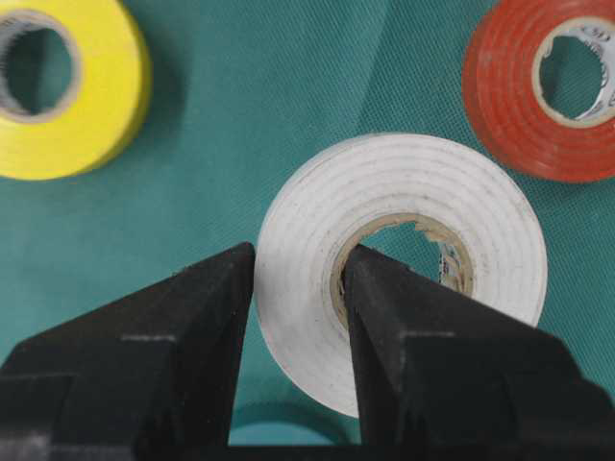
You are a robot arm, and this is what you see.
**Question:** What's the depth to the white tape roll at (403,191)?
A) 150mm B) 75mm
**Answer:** A

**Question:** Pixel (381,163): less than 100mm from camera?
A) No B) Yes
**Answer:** A

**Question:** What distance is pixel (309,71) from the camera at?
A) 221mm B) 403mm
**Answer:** A

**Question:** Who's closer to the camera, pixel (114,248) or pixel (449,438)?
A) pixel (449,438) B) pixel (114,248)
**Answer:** A

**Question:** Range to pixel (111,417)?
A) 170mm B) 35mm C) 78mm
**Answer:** C

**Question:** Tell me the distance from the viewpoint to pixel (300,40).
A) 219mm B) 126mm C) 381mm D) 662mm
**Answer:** A

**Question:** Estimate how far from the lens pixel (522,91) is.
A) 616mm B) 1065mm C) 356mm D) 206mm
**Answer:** D

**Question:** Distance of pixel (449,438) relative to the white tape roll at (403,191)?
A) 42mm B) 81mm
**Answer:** B

